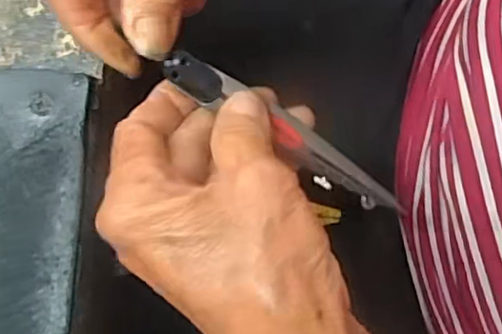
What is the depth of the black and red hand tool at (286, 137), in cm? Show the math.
Opposite edges: (167, 57), (399, 210)
Actual size parallel to the image plane ≈ 10.9 cm
Size in pixels = √((399 − 167)² + (210 − 57)²) = 278 px
Focal length ≈ 610 px
Depth = focal length × actual size / size in pixels = 610 × 10.9 / 278 = 23.9 cm
